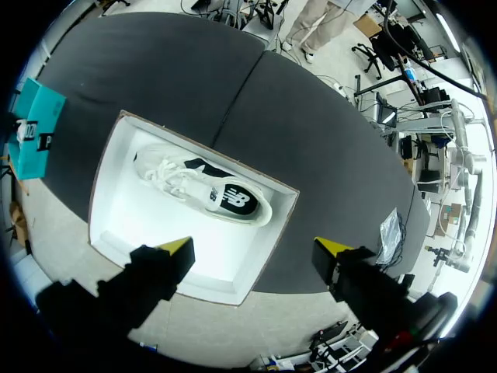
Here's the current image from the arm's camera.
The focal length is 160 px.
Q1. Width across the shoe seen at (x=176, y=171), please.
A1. about 8.3 cm

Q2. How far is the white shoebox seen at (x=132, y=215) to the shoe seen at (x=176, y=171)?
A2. about 19.0 cm

